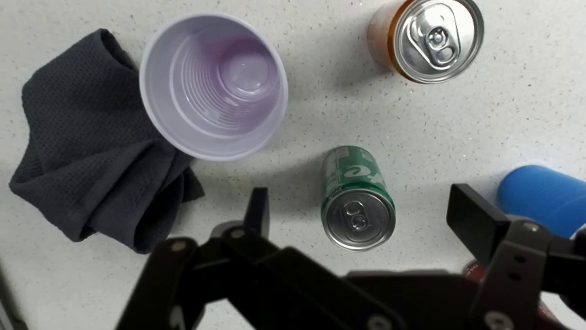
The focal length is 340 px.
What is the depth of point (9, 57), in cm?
33.0
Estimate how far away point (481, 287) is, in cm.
7.9
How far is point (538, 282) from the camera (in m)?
0.083
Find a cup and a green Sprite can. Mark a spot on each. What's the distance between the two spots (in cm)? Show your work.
Cup: at (214, 92), depth: about 27.0 cm
Green Sprite can: at (357, 205), depth: about 24.8 cm
Offset across the image: about 14.2 cm
Depth offset = 27.0 - 24.8 = 2.2 cm
Distance = sqrt(offset across the image^2 + depth offset^2) = sqrt(14.2^2 + 2.2^2) = 14.4 cm
